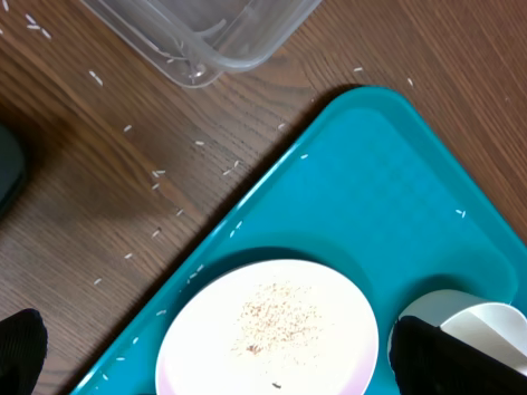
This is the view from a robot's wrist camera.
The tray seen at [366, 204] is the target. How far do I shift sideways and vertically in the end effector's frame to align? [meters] You'd move 0.121 meters right and 0.061 meters down.
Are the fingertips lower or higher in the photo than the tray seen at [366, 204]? In the photo, the fingertips appear lower than the tray seen at [366, 204].
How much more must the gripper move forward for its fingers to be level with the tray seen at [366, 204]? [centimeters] The tray seen at [366, 204]: 19.5 centimeters.
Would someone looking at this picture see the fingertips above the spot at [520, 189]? No.
